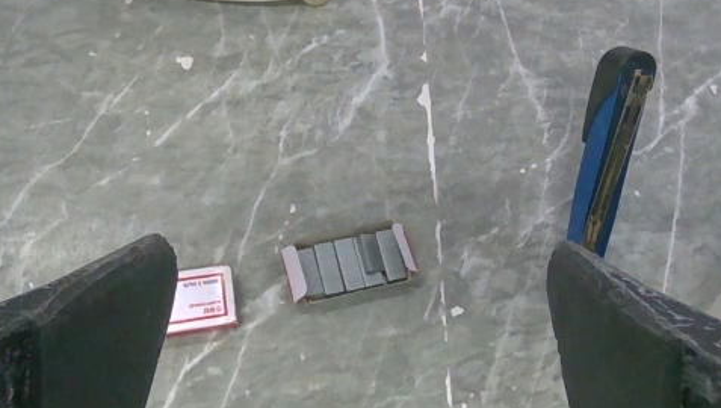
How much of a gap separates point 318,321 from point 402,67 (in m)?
0.208

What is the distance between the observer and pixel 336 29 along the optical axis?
0.505 m

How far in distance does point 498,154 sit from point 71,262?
30.0 cm

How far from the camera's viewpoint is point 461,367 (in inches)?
16.60

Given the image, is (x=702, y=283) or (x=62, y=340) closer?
(x=62, y=340)

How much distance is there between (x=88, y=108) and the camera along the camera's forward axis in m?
0.447

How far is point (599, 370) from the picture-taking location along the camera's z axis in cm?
11.3

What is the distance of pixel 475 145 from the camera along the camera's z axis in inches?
19.15

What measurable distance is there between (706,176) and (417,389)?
11.67 inches

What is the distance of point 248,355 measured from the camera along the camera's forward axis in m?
0.403

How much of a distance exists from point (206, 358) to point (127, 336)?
0.286 m

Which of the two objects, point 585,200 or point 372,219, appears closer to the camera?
point 585,200

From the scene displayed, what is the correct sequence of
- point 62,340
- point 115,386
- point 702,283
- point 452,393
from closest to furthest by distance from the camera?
1. point 62,340
2. point 115,386
3. point 452,393
4. point 702,283

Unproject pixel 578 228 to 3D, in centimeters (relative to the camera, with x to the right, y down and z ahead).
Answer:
(14.4, 1.6, 42.7)

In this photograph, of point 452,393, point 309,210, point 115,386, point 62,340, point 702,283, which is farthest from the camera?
point 702,283

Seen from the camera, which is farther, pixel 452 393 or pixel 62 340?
pixel 452 393

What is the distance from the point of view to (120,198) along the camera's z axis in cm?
42.7

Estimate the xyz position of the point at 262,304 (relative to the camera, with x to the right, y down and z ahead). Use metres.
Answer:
(-0.061, 0.063, 0.417)

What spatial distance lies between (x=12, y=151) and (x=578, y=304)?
0.406 meters

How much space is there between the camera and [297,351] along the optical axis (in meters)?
0.409

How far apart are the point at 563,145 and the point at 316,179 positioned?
0.195 metres

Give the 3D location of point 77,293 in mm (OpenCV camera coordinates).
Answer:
(-45, 14, 107)

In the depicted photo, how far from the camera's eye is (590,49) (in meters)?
0.542
